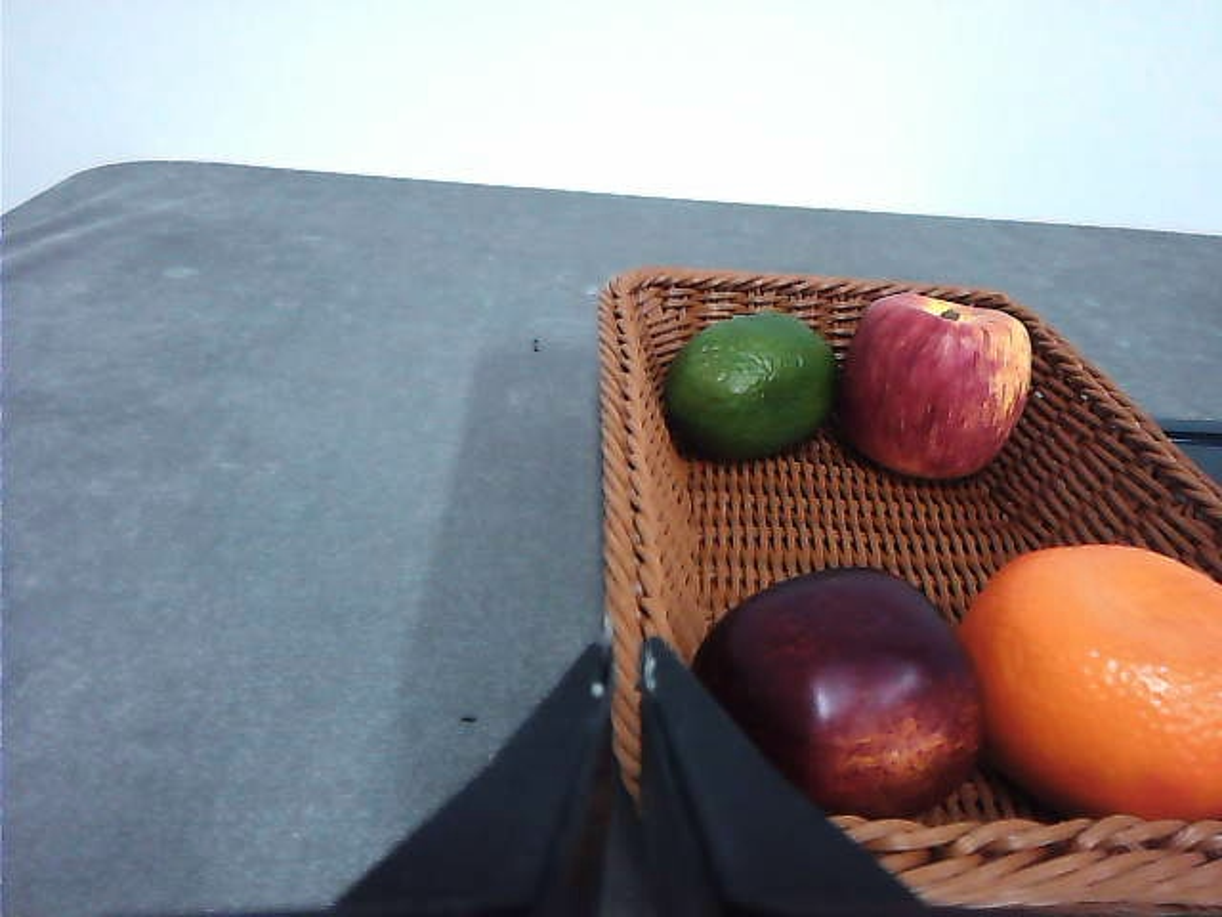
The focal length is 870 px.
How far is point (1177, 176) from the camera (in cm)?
72.4
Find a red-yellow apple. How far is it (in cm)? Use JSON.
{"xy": [936, 383], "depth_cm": 32.6}
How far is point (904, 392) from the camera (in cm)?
33.3
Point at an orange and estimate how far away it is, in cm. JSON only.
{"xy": [1098, 679], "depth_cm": 20.3}
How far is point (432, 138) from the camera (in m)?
0.688
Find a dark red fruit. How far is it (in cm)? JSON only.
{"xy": [850, 688], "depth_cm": 19.2}
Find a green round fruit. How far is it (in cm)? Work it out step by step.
Position in the image: (751, 384)
Edges: (664, 404), (835, 370)
Apparent span = √((835 - 664)² + (404 - 370)²) = 174 px
True span ≈ 7.2 cm
Distance = focal length · true span / apparent span = 870 · 7.2 / 174 = 36.0 cm
